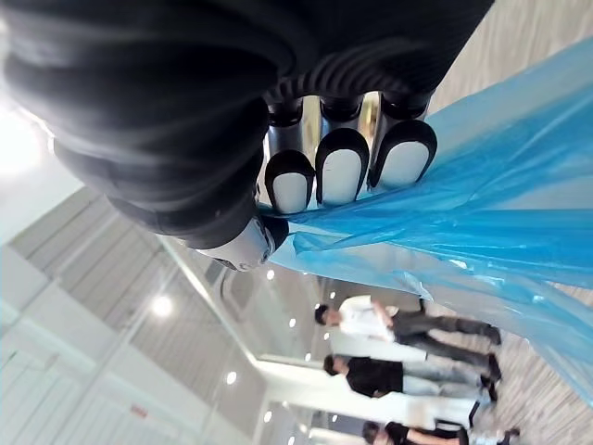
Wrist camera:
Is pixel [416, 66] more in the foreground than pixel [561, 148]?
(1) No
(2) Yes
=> 2
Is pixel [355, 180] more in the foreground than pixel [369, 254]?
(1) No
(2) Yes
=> 2
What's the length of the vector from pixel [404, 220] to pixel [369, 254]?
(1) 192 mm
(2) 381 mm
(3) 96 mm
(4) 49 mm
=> 4
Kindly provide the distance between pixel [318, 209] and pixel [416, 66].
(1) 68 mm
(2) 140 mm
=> 1
